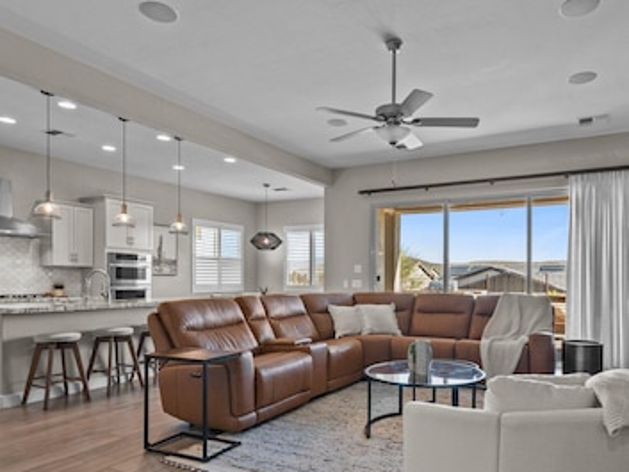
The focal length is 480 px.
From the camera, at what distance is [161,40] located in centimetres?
383

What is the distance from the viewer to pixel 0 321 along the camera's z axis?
14.7 ft

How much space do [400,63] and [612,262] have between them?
11.6 ft

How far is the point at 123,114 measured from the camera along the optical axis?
15.0 ft

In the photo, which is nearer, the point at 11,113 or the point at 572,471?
the point at 572,471

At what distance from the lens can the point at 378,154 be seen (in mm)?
6724

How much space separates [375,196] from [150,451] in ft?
16.0

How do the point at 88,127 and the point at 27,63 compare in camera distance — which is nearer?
the point at 27,63

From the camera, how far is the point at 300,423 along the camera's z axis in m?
3.62

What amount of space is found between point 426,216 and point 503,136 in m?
1.58

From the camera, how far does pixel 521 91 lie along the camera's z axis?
446 cm

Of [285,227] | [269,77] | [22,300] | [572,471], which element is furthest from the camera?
[285,227]

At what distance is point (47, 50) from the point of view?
13.1ft

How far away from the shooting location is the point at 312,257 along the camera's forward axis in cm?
1021

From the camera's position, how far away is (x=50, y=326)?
4842 mm

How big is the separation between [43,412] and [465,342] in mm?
3957

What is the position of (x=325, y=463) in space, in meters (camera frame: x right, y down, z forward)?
(0.07, 1.39, 2.79)

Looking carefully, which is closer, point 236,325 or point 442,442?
point 442,442

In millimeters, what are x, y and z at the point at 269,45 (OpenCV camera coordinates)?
(-305, -1416, 3837)

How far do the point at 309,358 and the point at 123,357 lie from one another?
2.60 m

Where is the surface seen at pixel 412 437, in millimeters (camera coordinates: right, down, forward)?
(393, 800, 1800)

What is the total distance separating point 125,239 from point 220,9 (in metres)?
5.05

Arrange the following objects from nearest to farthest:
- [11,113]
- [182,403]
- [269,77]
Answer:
[182,403]
[269,77]
[11,113]
